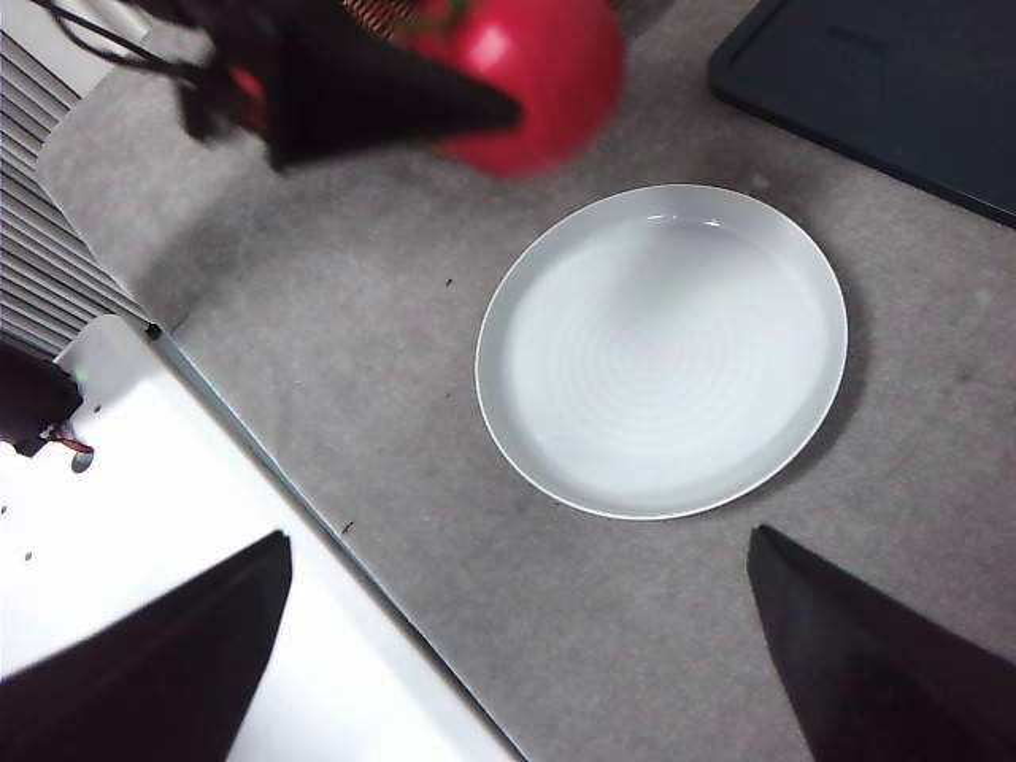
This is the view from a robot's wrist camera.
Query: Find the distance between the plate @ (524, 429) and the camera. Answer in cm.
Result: around 37.9 cm
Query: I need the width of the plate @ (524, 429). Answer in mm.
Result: around 186 mm
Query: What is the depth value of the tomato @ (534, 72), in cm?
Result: around 23.6 cm
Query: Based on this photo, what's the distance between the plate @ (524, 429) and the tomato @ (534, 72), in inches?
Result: around 7.5 in
